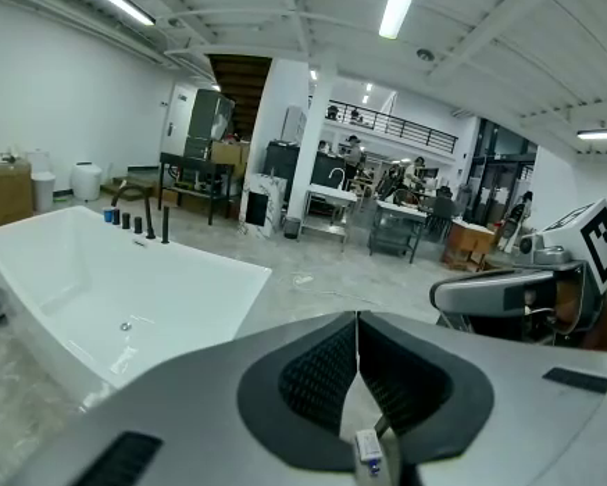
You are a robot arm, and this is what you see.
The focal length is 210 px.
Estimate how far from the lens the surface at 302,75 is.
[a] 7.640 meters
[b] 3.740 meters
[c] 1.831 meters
b
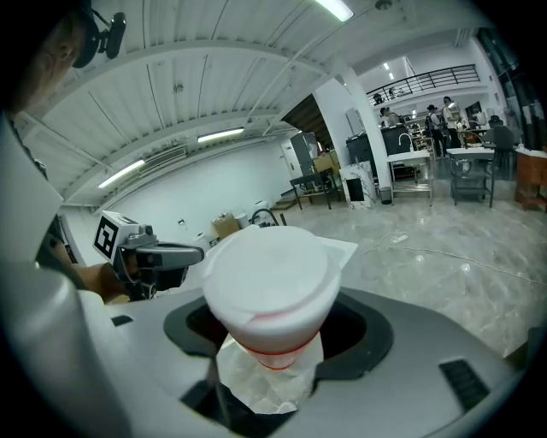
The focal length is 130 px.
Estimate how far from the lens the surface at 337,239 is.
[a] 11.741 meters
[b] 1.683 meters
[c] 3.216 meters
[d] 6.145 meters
b
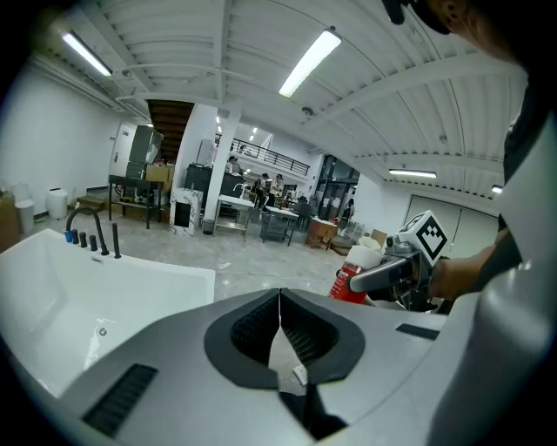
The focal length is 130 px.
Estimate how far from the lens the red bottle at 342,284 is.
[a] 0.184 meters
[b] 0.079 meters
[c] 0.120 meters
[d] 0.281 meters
a
